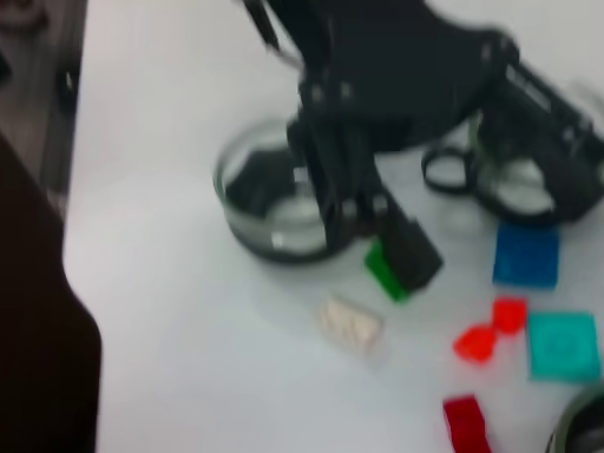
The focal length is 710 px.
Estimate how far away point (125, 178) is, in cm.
42.3
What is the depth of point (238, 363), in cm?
35.5
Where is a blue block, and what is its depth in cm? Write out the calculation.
Pixel: (525, 250)
Opposite edges: (495, 253), (558, 260)
Span in the image = √((558 − 495)² + (260 − 253)²) = 63 px
Actual span ≈ 3.2 cm
Depth = focal length × actual span ÷ span in the image = 710 × 3.2 ÷ 63 = 36.1 cm
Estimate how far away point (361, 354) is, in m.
0.354
